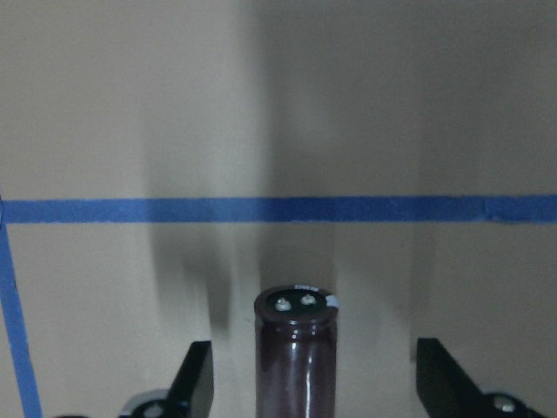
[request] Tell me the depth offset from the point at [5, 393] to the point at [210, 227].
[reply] About -0.026 m.
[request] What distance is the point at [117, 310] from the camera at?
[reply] About 0.179 m.
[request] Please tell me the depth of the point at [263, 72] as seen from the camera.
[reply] About 0.153 m.
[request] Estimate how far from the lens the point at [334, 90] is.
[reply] About 0.152 m.
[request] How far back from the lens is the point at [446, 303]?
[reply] About 0.164 m.
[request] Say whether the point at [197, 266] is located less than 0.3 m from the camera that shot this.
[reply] Yes.
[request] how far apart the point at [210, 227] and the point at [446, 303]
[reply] About 0.102 m.
